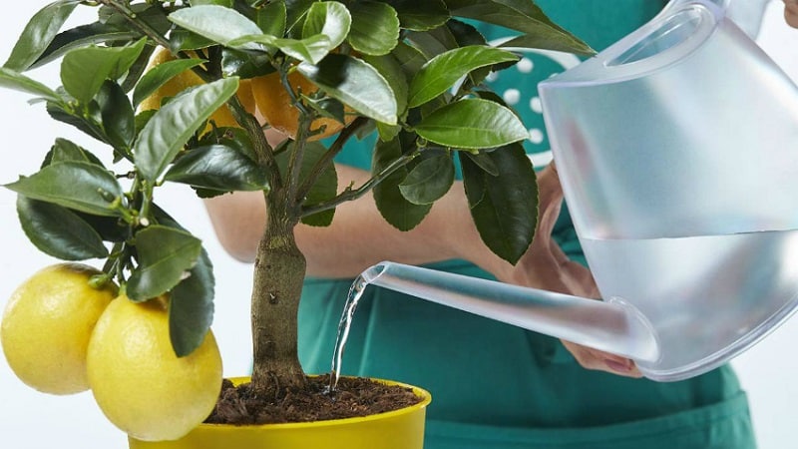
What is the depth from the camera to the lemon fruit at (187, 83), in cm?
107.3
